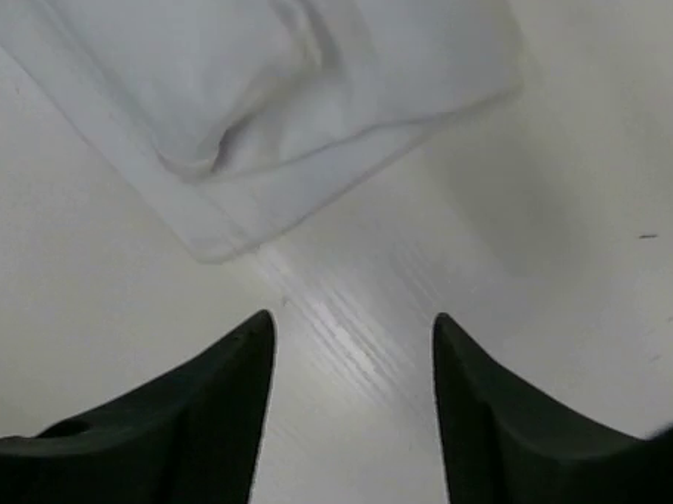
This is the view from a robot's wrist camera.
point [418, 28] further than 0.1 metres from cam Yep
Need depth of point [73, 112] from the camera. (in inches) Looks like 9.0 inches.
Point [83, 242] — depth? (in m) About 0.255 metres from the camera.
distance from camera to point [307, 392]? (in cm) That's 28.7 centimetres.
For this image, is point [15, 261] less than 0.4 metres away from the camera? Yep
